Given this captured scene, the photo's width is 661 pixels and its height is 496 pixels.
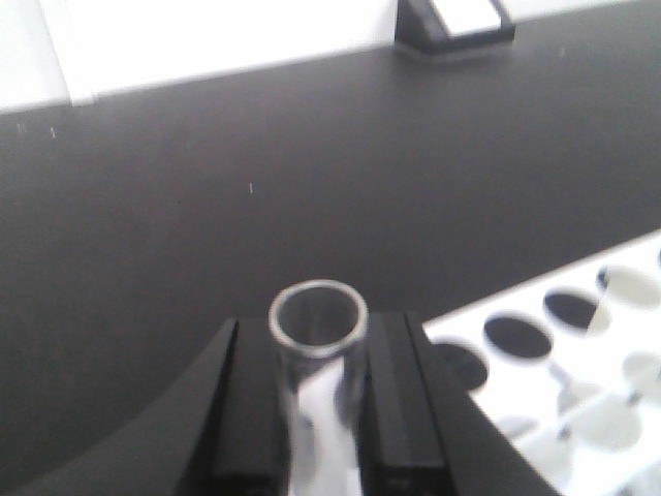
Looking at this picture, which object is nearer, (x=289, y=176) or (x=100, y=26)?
(x=289, y=176)

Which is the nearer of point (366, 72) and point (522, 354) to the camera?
point (522, 354)

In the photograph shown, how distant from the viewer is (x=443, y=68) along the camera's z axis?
0.665 metres

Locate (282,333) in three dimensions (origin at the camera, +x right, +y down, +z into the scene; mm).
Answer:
(-7, 20, 95)

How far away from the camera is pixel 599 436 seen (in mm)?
151

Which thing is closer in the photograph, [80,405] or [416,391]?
[416,391]

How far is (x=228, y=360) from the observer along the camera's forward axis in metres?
0.100

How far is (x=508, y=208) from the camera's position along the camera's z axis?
409 millimetres

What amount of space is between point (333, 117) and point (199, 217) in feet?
0.704

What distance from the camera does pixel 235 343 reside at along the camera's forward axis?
0.107 m

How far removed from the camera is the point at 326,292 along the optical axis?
0.094 m

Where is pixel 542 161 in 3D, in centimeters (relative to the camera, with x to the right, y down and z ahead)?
(20.4, -5.8, 46.7)

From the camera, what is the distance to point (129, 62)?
2.007 feet

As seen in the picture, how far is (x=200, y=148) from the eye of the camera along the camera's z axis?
0.500 meters

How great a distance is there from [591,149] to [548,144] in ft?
0.122

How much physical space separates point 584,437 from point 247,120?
46.1cm

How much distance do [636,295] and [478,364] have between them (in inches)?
2.98

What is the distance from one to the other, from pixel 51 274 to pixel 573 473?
334 millimetres

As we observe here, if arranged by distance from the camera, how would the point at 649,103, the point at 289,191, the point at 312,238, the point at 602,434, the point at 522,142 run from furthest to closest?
the point at 649,103
the point at 522,142
the point at 289,191
the point at 312,238
the point at 602,434

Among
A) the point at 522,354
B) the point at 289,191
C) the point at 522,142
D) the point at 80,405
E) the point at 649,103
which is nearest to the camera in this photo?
the point at 522,354

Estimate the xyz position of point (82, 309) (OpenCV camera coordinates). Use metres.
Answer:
(-0.151, 0.054, 0.328)

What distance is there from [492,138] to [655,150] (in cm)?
14.6

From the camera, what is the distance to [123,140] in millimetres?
517
